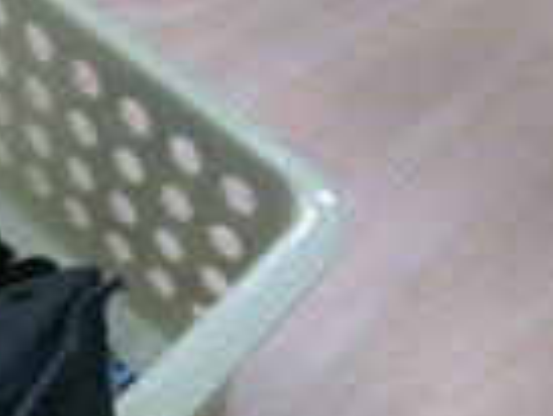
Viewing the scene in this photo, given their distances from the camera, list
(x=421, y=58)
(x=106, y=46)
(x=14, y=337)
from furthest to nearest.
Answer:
(x=421, y=58) > (x=106, y=46) > (x=14, y=337)

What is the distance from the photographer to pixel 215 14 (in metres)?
0.332

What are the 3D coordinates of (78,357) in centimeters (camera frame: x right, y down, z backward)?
(-1.9, 1.5, -8.7)

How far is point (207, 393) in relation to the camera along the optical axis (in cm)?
14.2

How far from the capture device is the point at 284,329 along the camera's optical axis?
25.0 cm

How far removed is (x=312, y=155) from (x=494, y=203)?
64 millimetres

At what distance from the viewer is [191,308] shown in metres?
0.223

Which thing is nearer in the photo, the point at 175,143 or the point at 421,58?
the point at 175,143

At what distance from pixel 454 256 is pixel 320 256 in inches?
4.97

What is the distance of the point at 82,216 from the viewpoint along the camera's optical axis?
0.236m

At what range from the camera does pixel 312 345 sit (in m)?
0.249

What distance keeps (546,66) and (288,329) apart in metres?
0.172

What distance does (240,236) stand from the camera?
19.3 centimetres

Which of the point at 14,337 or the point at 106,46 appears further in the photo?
the point at 106,46

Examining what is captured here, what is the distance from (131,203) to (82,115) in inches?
0.93

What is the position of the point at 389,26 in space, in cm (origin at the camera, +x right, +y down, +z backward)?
(4.5, -7.1, -34.7)

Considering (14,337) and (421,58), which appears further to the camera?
(421,58)

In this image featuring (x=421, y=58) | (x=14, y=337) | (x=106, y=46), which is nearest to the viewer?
(x=14, y=337)

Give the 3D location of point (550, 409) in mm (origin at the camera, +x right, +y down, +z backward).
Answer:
(81, 59, -249)

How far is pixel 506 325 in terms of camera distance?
0.266 metres

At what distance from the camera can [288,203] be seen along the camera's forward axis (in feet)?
0.569

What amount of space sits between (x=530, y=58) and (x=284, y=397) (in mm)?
189

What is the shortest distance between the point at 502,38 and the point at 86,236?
0.658ft
